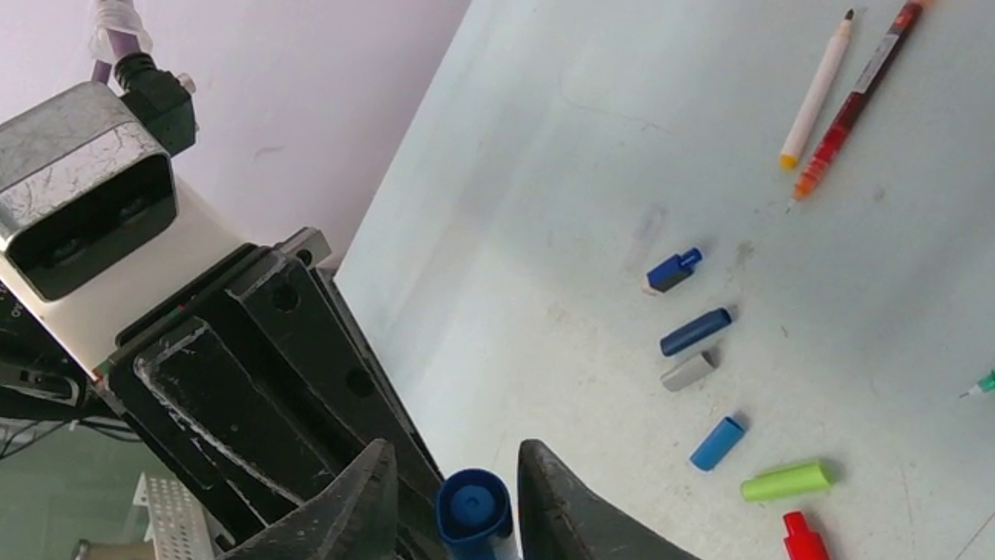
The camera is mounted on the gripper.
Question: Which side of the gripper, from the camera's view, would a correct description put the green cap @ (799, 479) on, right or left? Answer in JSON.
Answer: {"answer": "right"}

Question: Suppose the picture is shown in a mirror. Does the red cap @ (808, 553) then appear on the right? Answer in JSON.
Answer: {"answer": "no"}

